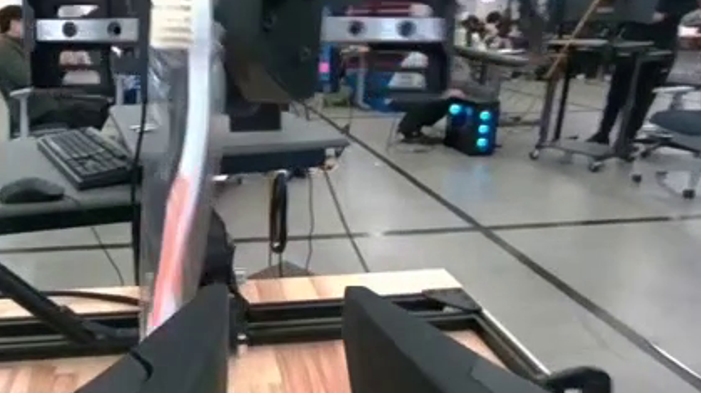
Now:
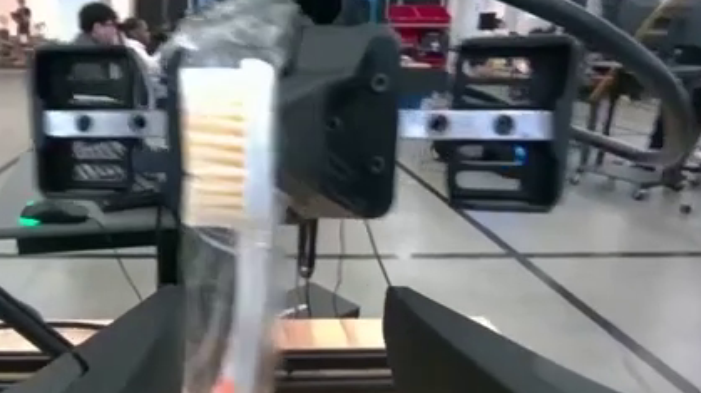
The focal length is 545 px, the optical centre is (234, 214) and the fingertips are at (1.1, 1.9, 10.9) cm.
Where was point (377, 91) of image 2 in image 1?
out of view
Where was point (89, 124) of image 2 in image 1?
[74, 30]
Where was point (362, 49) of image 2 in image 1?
out of view
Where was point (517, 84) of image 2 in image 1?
[422, 1]
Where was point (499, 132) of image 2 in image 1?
[403, 35]
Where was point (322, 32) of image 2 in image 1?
out of view
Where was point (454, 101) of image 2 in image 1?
[370, 12]
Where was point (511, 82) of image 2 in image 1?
[417, 0]
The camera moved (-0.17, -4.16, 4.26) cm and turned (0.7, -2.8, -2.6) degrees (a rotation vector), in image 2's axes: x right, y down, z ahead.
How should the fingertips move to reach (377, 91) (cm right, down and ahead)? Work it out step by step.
Match in image 1: out of view, so can't triangulate
Estimated depth ≈ 16.3 cm
Right of the camera = (x − centre x) × depth ÷ focal length = (377 − 234) × 16.3 ÷ 545 = 4.3 cm
Down from the camera = (y − centre y) × depth ÷ focal length = (91 − 214) × 16.3 ÷ 545 = -3.7 cm
From the fingertips = (right, down, depth) − fingertips = (4.3, -3.7, 16.3) − (1.1, 1.9, 10.9) = (3.2, -5.6, 5.4) cm
Between the fingers? no
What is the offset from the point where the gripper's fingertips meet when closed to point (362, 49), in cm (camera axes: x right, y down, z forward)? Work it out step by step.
Match in image 1: out of view, so can't triangulate
Estimated depth ≈ 16.1 cm
Right of the camera = (x − centre x) × depth ÷ focal length = (362 − 234) × 16.1 ÷ 545 = 3.8 cm
Down from the camera = (y − centre y) × depth ÷ focal length = (49 − 214) × 16.1 ÷ 545 = -4.9 cm
From the fingertips = (right, down, depth) − fingertips = (3.8, -4.9, 16.1) − (1.1, 1.9, 10.9) = (2.7, -6.8, 5.2) cm
Between the fingers? no
